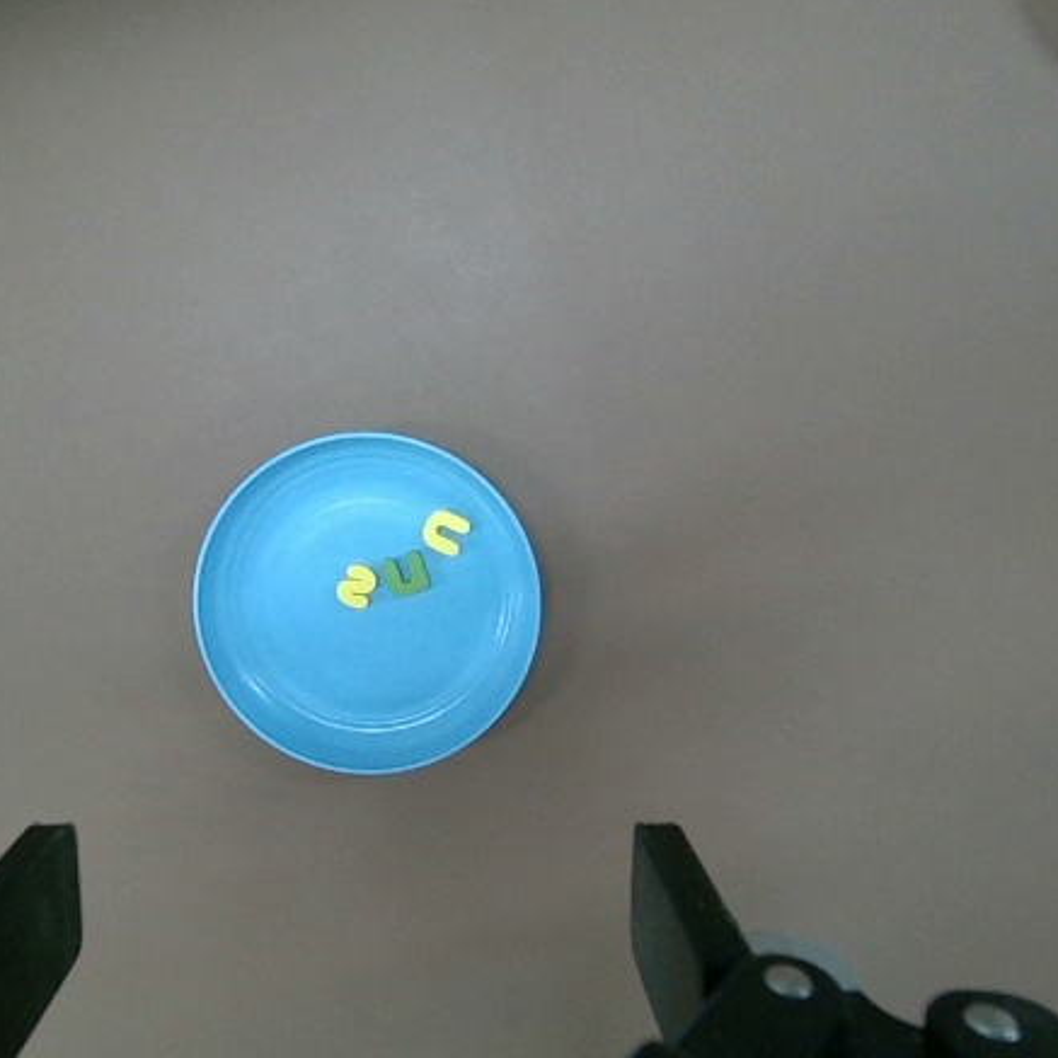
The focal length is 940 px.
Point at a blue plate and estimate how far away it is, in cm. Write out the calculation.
Location: (366, 599)
Endpoints: (194, 604), (541, 604)
Size in the image = 541 - 194 = 347 px
True size ≈ 19.9 cm
Depth = focal length × true size / size in the image = 940 × 19.9 / 347 = 53.9 cm
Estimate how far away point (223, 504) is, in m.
0.524
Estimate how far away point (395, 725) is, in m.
0.554
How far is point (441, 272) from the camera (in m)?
0.535
